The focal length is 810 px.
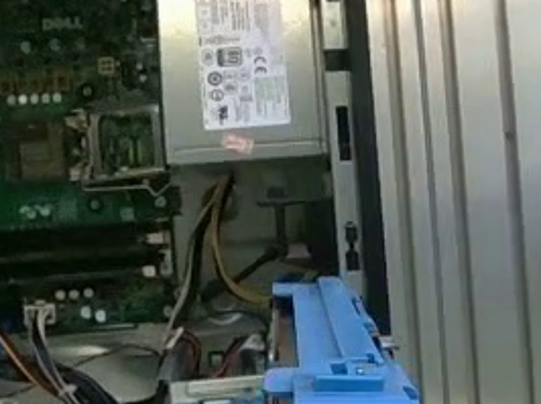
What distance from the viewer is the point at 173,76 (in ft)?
1.302

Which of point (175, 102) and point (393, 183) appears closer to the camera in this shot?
point (175, 102)

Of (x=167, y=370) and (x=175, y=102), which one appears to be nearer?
(x=175, y=102)

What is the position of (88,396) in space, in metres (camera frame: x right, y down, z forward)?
(-0.107, 0.114, 0.475)

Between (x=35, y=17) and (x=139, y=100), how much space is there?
88 millimetres

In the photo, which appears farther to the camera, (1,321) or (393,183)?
(393,183)

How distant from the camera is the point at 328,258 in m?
0.396

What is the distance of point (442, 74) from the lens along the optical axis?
0.566 meters

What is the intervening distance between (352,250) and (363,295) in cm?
2.2

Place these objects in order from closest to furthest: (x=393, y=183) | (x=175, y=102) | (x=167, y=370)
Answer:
1. (x=175, y=102)
2. (x=167, y=370)
3. (x=393, y=183)

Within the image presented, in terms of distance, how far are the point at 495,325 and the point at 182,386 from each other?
10.55 inches

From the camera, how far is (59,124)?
531 millimetres

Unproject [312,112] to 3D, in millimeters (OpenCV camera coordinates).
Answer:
(21, -44, 399)

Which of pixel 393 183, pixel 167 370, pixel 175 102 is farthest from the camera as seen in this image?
pixel 393 183

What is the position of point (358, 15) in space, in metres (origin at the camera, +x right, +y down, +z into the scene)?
(0.043, -0.091, 0.389)

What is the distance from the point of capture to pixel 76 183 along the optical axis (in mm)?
531

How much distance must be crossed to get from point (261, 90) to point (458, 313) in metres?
0.254

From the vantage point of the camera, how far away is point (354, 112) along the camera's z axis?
0.388 meters

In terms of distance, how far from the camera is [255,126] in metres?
0.398

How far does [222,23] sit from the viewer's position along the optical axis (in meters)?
0.399

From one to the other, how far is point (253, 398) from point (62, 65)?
266 mm

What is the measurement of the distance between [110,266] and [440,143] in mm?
241

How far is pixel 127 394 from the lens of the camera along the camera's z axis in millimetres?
551
